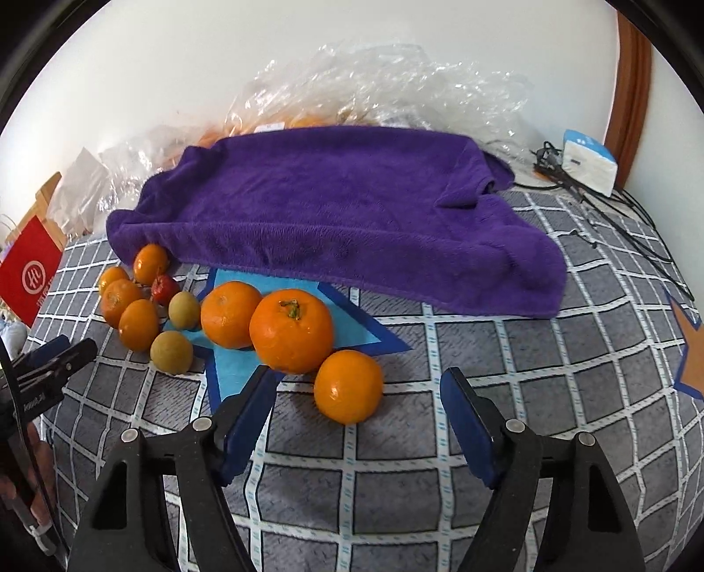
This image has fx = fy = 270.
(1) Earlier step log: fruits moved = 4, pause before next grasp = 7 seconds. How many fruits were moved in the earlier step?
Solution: In the earlier step, 4 fruits were moved.
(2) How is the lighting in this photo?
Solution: Bright and fairly even
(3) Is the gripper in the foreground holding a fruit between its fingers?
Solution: No, it's empty.
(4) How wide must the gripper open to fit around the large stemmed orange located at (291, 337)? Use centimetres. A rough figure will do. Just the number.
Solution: 4
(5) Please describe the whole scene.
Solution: A group of orange, red and greenish-brown round fruits sits on a table with a grey and white checked cloth, partly over a blue star shape. A purple towel lies behind them, with clear plastic bags against a white wall. Dark gripper fingers reach in from the bottom edge, and a white and blue device with black cables is at the back right.
